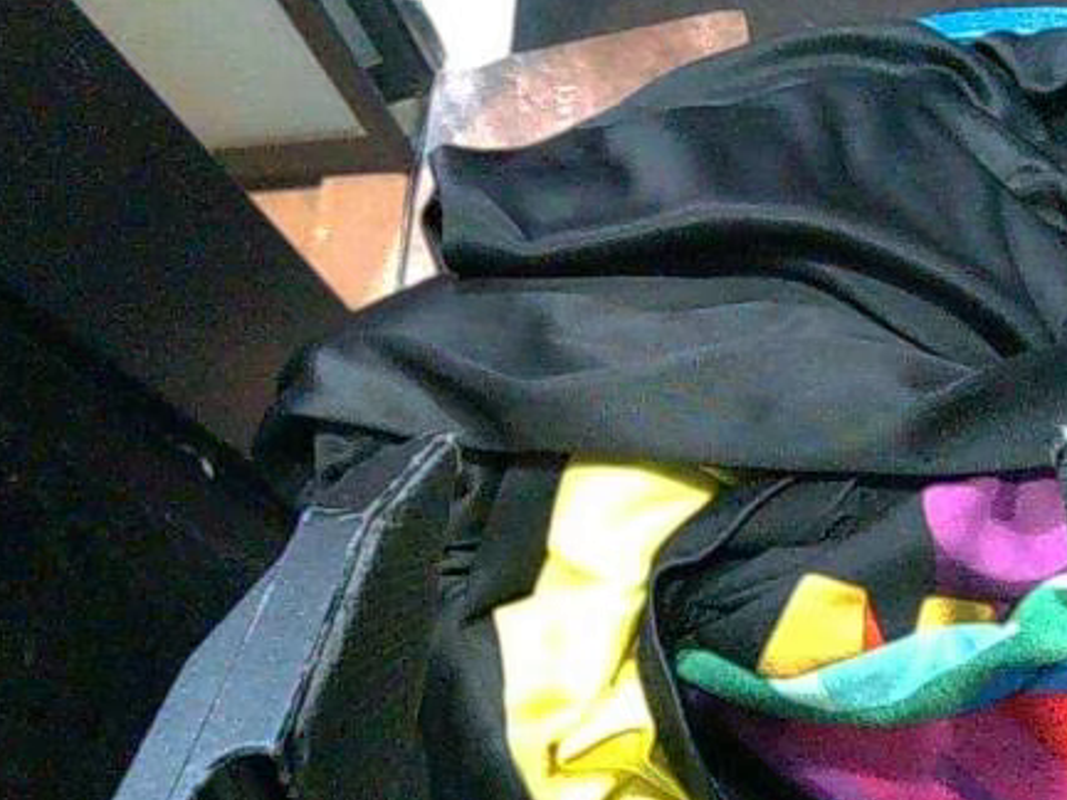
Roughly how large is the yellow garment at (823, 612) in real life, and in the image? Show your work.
Actual size ~ 1.8 cm
Endpoints: (807, 669), (833, 579)
Apparent size = sqrt((833 - 807)**2 + (669 - 579)**2) = 94 px
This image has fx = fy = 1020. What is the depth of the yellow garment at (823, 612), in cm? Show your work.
Distance from the camera = focal length * actual size / apparent size = 1020 * 1.8 / 94 = 19.5 cm
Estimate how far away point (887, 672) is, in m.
0.18
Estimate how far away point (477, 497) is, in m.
0.24
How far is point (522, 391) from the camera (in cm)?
21.7
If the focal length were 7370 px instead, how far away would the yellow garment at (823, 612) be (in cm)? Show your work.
Distance from the camera = focal length * actual size / apparent size = 7370 * 1.8 / 94 = 141.1 cm
